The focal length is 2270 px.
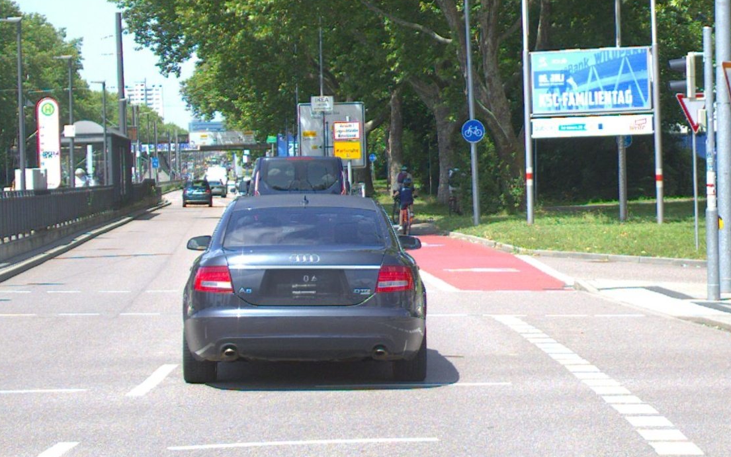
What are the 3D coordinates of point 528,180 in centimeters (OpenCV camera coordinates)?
(477, -140, 6646)

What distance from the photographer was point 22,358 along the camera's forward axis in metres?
19.6

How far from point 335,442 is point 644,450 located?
1772mm

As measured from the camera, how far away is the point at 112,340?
70.4 ft

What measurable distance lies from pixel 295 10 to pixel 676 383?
4903 cm

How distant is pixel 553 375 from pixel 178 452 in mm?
5497

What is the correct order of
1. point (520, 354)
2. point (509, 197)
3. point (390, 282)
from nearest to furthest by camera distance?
point (390, 282), point (520, 354), point (509, 197)

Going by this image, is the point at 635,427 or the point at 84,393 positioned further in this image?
the point at 84,393

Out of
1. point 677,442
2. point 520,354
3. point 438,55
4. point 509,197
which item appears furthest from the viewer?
point 438,55

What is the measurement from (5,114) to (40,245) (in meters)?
2.63

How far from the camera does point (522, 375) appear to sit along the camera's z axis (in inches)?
698

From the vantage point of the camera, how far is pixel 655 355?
19833 mm

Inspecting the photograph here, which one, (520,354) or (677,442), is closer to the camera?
(677,442)

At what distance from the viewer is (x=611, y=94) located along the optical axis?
55.2 metres

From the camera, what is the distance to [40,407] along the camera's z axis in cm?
1523

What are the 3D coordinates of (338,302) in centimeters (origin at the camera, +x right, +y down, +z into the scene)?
(-19, 52, 1591)

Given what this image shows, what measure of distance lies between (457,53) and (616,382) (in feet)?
191

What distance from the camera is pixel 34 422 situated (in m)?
14.2

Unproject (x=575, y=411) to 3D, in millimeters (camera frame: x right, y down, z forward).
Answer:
(1385, 1194, 14900)

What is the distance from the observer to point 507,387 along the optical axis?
1664 centimetres

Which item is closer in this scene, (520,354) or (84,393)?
(84,393)

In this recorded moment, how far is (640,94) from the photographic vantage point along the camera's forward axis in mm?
54896

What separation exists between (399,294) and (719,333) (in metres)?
7.55
